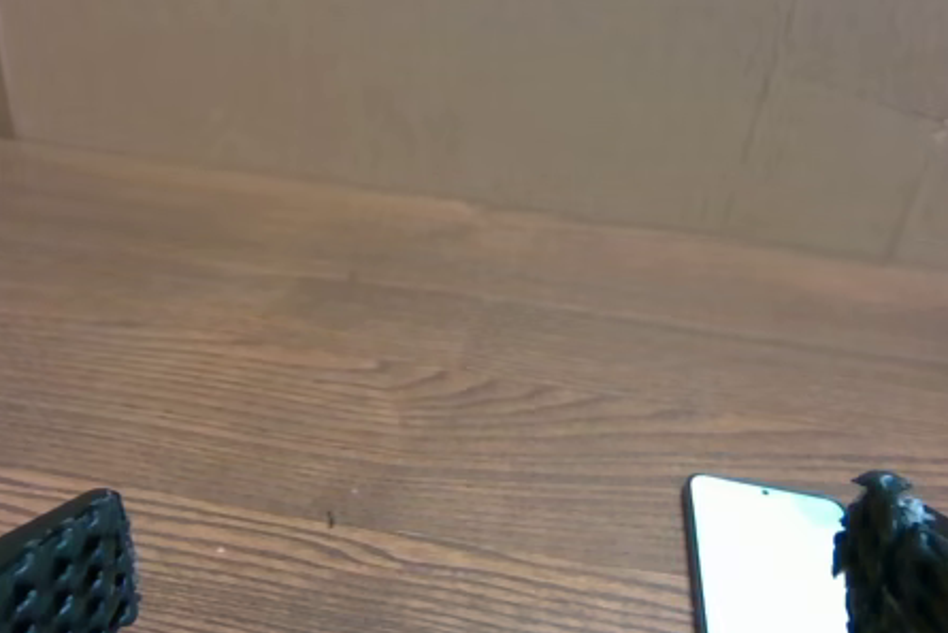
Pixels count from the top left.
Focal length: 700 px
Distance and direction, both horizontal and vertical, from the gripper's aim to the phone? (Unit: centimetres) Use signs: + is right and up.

[+13.6, -17.0]

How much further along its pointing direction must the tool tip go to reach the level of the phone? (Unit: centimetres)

16.6

